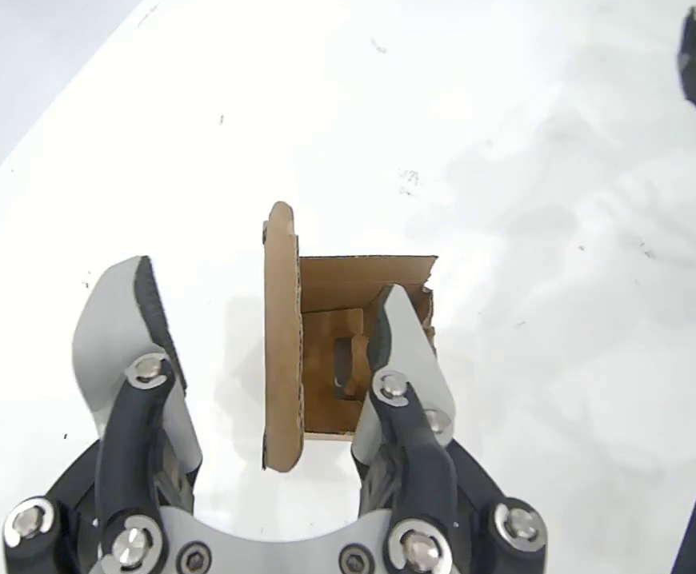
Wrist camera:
Which one is closer up, the spot at (513, 548) or the spot at (407, 95)? The spot at (513, 548).
For this image, is the camera closer to the spot at (478, 180) or not, when compared with the spot at (431, 416)? No.
The spot at (572, 173) is how far from the camera? 348 mm.
Depth of the spot at (600, 179) from the viewer? 350 mm.
Report the depth value at the spot at (459, 118). 347 mm.
Give an estimate of the distance between the spot at (572, 173) and the spot at (600, 179). 24 mm.
